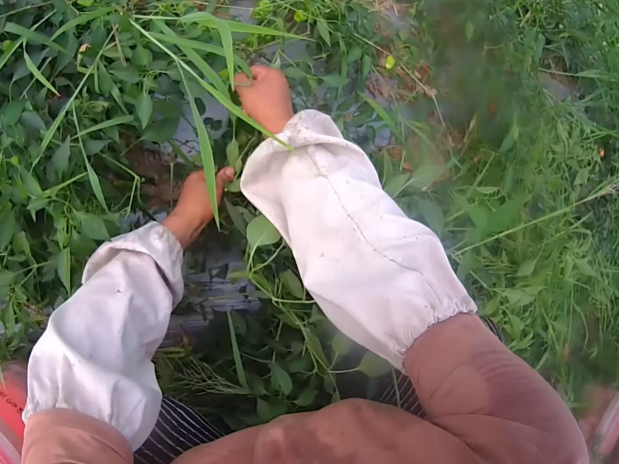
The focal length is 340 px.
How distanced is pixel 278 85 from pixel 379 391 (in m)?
0.446

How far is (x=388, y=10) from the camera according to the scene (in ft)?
2.413

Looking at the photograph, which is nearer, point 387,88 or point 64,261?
point 64,261

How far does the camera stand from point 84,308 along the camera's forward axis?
264 millimetres

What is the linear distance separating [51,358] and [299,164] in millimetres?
325

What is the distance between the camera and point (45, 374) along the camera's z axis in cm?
20.3

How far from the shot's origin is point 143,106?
0.343 m

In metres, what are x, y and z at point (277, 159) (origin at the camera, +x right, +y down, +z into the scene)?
(-0.037, -0.088, 0.401)

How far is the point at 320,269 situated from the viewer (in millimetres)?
358

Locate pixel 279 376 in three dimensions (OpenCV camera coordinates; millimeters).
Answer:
(-30, 176, 383)

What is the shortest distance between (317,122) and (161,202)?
1.028 feet

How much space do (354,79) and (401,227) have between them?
41.3cm

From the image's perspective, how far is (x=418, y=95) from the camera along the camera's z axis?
2.183 feet

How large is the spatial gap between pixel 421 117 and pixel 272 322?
1.733ft

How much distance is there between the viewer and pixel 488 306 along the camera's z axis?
0.553m

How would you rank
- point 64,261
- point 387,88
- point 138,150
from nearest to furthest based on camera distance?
point 64,261, point 138,150, point 387,88

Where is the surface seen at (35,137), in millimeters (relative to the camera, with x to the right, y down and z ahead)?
(-334, -115, 301)

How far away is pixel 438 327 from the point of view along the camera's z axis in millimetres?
255

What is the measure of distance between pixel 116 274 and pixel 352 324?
240 mm

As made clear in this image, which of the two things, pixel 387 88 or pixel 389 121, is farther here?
pixel 387 88

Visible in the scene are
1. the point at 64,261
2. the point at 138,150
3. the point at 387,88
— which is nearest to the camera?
the point at 64,261

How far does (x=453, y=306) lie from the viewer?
260 mm
